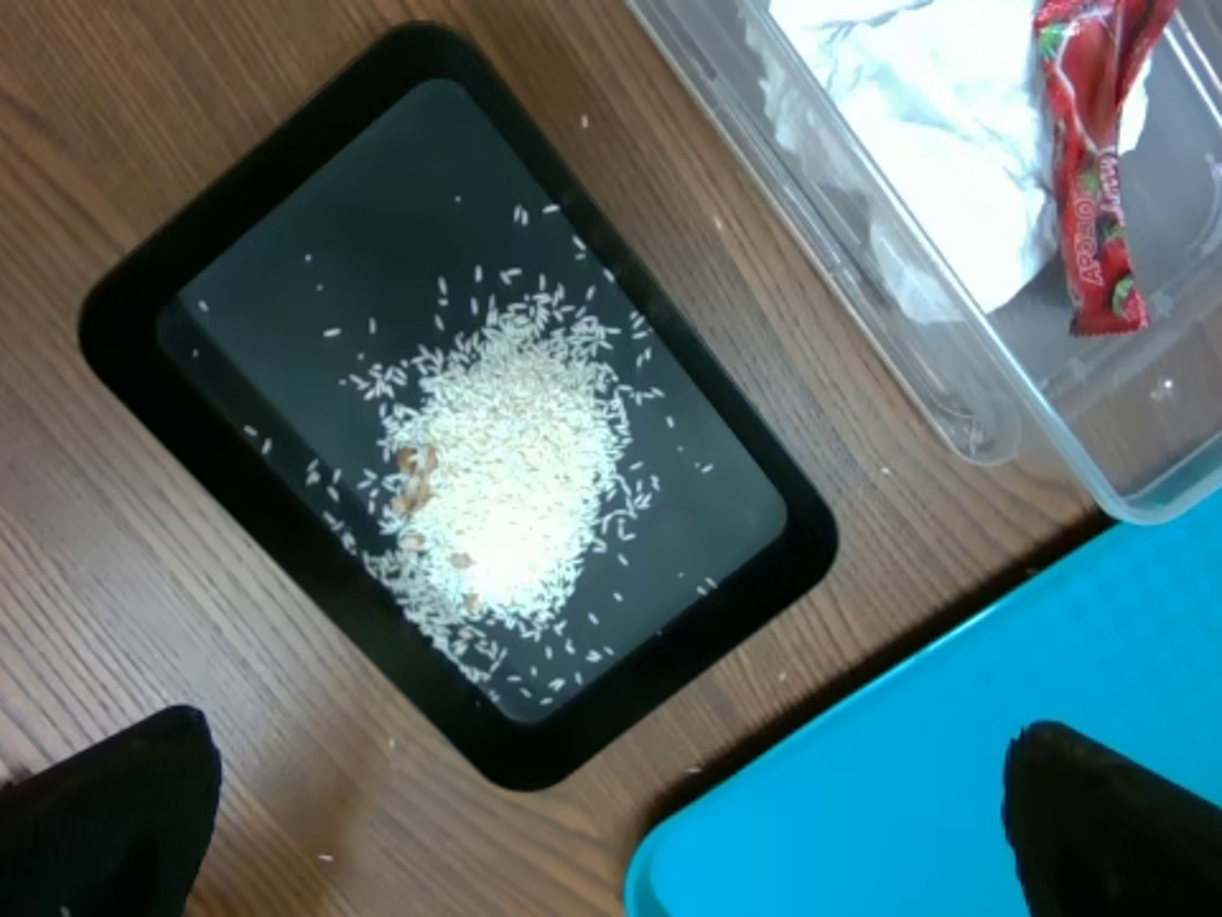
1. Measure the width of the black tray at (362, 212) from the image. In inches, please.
8.1 in.
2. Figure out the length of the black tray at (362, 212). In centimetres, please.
29.6 cm.
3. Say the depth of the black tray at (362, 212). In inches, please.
13.5 in.
